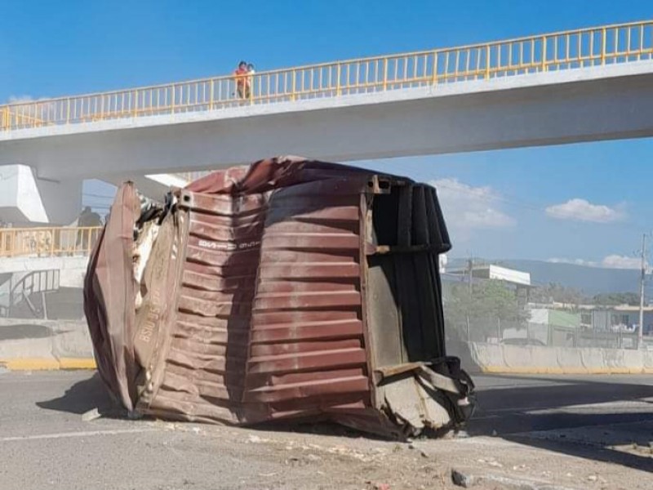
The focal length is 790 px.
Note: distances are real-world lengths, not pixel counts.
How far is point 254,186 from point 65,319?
14.7 m

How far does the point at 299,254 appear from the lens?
28.9 ft

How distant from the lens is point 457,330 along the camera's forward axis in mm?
25344

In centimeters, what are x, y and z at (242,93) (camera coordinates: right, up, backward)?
(-246, 442, -2312)

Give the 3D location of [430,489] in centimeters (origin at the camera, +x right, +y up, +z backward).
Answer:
(84, -198, -642)

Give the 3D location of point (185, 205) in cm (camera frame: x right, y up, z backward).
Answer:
(-171, 48, -960)

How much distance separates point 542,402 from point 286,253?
7269 millimetres

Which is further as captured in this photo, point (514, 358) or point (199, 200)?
point (514, 358)

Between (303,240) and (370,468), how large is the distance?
275 cm

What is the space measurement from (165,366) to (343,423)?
216 cm

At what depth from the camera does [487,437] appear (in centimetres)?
924

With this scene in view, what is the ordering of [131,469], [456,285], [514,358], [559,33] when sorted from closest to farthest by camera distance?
[131,469], [559,33], [514,358], [456,285]

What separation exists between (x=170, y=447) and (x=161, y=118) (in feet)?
58.6

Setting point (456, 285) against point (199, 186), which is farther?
point (456, 285)

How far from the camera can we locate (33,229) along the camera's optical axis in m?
23.9

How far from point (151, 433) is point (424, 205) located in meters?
3.94

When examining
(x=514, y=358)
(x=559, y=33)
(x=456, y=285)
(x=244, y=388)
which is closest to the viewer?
(x=244, y=388)

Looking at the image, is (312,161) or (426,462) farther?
(312,161)

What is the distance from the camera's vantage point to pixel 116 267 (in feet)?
30.0

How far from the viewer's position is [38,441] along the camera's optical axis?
8.04 meters

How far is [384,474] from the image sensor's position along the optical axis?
22.6 feet

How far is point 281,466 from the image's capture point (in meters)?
7.05

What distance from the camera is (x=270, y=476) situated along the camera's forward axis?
667 centimetres
